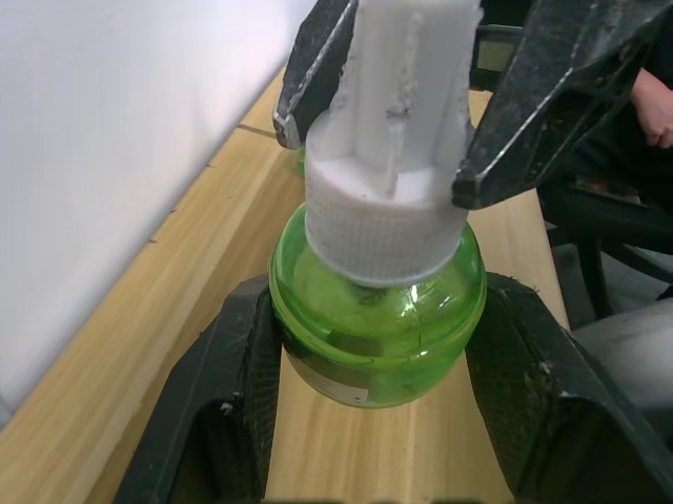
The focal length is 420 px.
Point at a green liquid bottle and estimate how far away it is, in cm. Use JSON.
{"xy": [379, 327], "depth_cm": 6.6}
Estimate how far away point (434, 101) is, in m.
0.050
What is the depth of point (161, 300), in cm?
25.1
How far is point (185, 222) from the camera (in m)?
0.301
